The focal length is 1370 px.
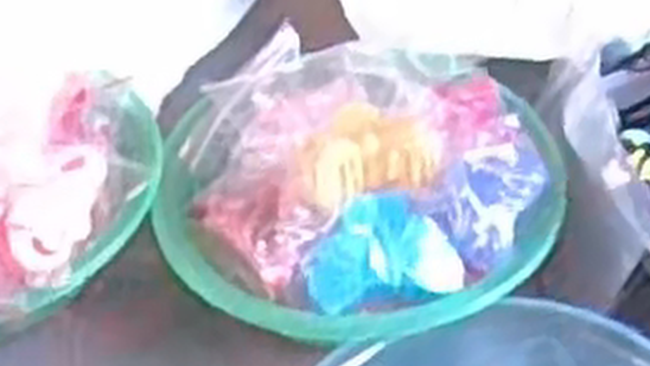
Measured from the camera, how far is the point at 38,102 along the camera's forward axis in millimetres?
793

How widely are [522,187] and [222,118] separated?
199 mm

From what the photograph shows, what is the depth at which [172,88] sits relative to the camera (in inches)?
37.24

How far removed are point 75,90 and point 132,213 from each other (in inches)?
3.24

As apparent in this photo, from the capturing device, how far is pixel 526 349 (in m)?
0.768

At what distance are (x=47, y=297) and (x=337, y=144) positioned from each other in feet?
0.577

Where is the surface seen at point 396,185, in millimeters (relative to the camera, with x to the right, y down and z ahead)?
(40, 2, 771)

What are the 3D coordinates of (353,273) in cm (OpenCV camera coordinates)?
(1.6, 4.9, 74.8)

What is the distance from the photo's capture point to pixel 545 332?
2.480 ft

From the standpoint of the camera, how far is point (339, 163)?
76.6 cm

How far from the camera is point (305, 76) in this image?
2.886 ft

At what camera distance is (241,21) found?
102.2 centimetres

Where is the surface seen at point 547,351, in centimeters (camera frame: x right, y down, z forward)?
(12.3, 9.4, 76.0)

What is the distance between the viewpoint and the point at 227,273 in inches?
30.73

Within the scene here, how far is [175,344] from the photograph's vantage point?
83.0cm
